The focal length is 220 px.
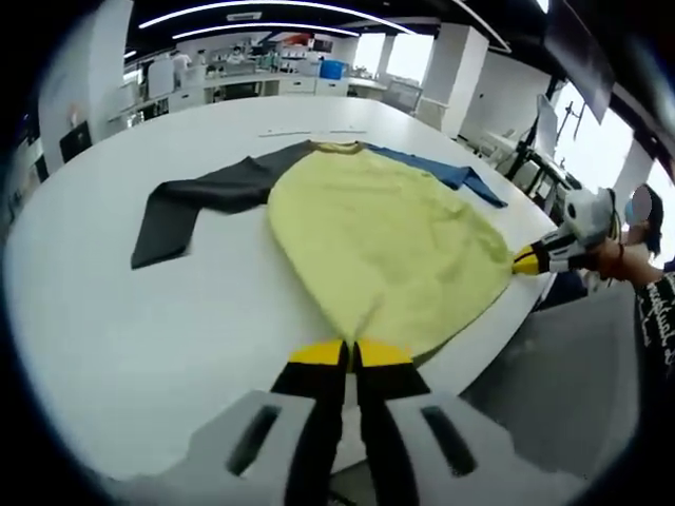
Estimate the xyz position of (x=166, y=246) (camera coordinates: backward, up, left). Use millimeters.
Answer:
(-202, 1, 216)

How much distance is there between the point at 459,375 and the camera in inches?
6.53

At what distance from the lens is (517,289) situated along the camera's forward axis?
0.256 metres

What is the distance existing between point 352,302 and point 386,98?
117.54 inches

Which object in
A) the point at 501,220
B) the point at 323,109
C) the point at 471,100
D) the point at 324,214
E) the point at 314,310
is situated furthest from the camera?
the point at 471,100

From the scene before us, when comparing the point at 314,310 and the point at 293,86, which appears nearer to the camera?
the point at 314,310

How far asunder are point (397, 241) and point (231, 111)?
0.772 meters

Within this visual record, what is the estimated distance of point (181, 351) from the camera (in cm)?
13.7

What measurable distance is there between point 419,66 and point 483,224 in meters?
5.915

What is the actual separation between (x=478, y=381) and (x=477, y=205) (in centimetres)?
35.4

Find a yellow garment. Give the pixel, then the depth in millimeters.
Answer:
(390, 248), 245 millimeters

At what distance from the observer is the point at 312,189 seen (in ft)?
0.989

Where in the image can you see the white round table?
(127, 327)

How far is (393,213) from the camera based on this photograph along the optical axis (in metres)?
0.295

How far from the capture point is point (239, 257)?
218 mm

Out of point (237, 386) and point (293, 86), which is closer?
point (237, 386)

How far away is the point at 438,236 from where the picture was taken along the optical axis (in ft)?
0.912

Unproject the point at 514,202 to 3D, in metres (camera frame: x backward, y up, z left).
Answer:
(-0.480, 0.123, -0.462)

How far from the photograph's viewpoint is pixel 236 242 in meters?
0.230
